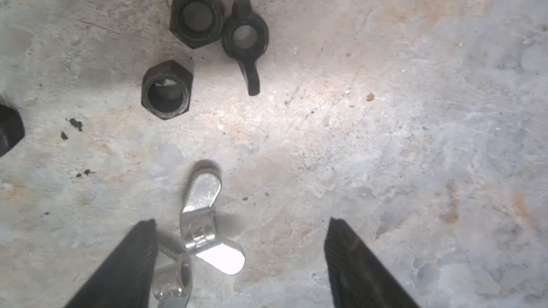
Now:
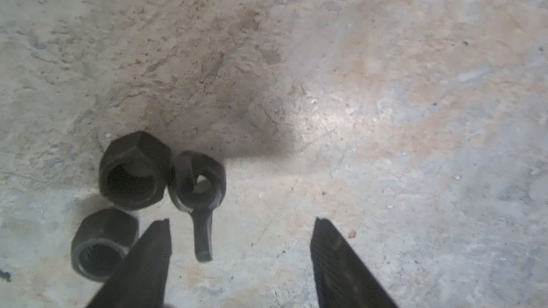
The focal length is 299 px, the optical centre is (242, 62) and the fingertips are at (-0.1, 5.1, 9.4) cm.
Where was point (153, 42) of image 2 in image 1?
out of view
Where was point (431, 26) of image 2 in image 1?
out of view
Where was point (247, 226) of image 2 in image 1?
[283, 84]
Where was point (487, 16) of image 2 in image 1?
out of view
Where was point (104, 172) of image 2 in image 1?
[174, 11]
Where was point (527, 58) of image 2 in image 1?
out of view
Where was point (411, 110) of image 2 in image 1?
out of view
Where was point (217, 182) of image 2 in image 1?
[263, 32]
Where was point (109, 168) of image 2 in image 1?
[177, 8]
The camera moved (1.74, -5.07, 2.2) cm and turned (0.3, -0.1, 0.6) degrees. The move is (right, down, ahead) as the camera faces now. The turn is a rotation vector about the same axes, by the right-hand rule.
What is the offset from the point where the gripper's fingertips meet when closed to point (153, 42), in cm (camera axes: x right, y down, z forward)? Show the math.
In image 1: out of view, so can't triangulate
Estimated depth ≈ 9.4 cm
Right of the camera = (x − centre x) × depth ÷ focal length = (153 − 242) × 9.4 ÷ 299 = -2.8 cm
Down from the camera = (y − centre y) × depth ÷ focal length = (42 − 62) × 9.4 ÷ 299 = -0.6 cm
From the fingertips = (right, down, depth) − fingertips = (-2.8, -0.6, 9.4) − (-0.1, 5.1, 9.4) = (-2.7, -5.7, 0.0) cm
Between the fingers? no
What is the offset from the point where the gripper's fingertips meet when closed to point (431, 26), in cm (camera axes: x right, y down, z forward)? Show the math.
In image 1: out of view, so can't triangulate
Estimated depth ≈ 9.8 cm
Right of the camera = (x − centre x) × depth ÷ focal length = (431 − 242) × 9.8 ÷ 299 = 6.2 cm
Down from the camera = (y − centre y) × depth ÷ focal length = (26 − 62) × 9.8 ÷ 299 = -1.2 cm
From the fingertips = (right, down, depth) − fingertips = (6.2, -1.2, 9.8) − (-0.1, 5.1, 9.4) = (6.3, -6.3, 0.4) cm
Between the fingers? no
